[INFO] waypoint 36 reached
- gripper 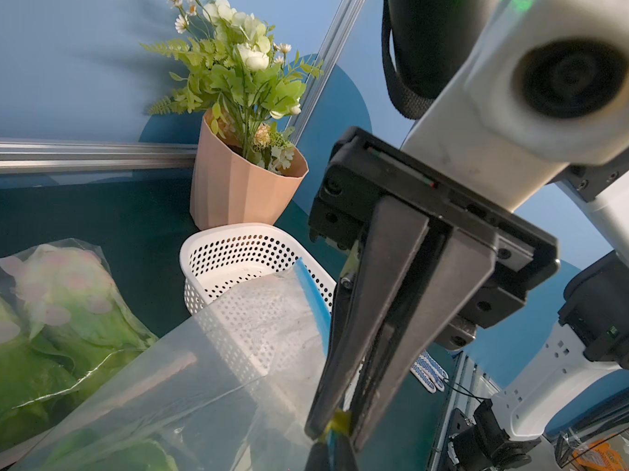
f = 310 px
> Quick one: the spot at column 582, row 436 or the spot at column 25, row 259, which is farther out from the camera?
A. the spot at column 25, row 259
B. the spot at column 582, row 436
B
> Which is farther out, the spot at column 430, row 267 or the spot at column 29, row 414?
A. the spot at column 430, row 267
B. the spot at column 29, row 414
B
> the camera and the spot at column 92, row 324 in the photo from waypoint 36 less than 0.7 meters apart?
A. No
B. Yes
B
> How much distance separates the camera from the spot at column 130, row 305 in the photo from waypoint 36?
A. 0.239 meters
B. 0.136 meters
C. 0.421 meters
C
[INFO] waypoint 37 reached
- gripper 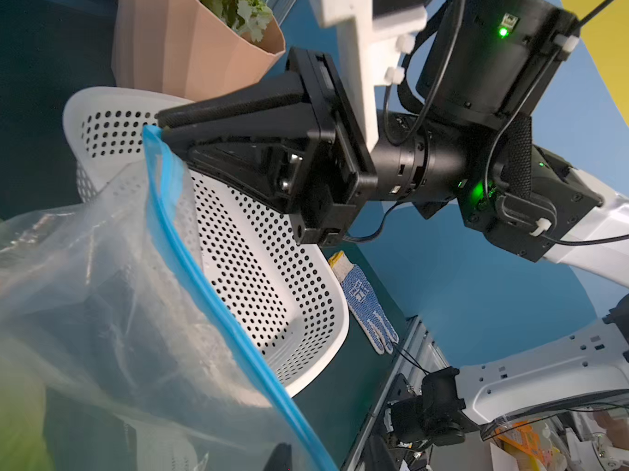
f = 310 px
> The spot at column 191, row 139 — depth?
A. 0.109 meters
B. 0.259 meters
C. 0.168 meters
C
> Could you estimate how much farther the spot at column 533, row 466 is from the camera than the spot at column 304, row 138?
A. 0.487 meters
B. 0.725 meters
A
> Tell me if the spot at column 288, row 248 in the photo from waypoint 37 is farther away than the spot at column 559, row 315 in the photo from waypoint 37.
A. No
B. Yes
A
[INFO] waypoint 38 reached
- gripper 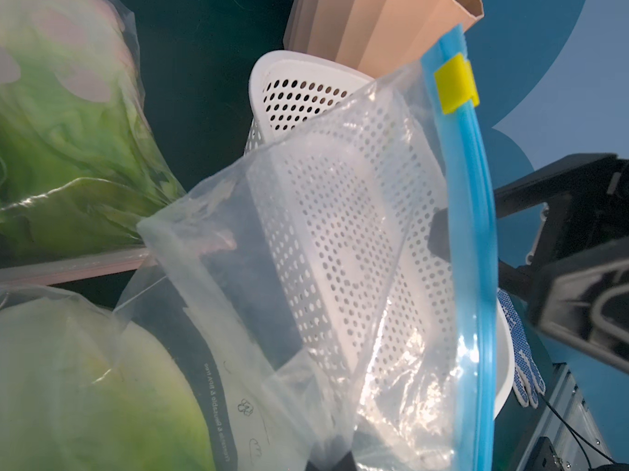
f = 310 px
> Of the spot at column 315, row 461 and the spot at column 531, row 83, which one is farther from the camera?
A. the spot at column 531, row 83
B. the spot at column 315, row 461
A
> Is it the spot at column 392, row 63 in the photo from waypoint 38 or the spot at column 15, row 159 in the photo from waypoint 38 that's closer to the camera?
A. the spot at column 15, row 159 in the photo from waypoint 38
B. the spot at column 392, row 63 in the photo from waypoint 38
A
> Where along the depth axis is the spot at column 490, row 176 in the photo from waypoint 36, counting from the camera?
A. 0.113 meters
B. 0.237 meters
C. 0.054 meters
A
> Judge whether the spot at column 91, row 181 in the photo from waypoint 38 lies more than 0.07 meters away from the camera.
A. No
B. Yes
B
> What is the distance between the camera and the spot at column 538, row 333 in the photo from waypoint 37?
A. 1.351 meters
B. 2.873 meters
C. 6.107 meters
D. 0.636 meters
D
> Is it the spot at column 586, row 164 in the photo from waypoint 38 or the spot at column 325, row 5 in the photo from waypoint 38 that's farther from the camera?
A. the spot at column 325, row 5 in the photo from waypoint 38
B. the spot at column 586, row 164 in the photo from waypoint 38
A
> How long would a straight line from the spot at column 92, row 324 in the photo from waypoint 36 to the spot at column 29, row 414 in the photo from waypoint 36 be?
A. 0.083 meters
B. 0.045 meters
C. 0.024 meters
A
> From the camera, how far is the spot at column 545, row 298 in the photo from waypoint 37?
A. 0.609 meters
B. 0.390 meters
A
